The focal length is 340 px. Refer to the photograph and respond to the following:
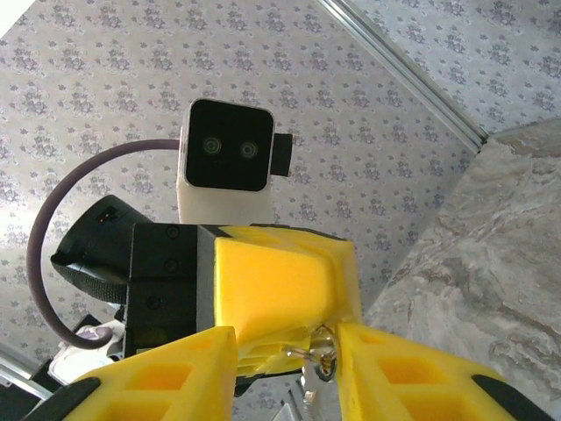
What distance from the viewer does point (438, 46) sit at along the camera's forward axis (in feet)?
2.277

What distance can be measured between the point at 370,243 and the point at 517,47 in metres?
0.465

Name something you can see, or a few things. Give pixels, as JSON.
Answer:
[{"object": "ring", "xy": [321, 354]}]

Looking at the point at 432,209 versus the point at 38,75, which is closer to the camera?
the point at 38,75

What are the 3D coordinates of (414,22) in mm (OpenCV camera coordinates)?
(266, -378, 683)

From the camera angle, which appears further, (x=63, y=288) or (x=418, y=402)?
(x=63, y=288)

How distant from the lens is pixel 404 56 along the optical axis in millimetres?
776

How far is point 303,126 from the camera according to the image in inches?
30.32

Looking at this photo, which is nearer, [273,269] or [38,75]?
[273,269]

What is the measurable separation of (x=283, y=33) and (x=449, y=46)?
1.136 feet

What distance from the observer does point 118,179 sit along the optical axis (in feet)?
2.292

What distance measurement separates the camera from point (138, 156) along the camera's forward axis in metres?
0.705

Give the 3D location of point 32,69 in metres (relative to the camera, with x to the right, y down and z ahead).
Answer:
(-0.490, -0.276, 0.666)

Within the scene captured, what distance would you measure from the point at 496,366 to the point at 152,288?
0.475m

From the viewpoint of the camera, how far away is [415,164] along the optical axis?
32.32 inches

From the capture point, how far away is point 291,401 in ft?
2.489

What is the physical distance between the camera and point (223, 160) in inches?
5.85

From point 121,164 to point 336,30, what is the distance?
55.8cm
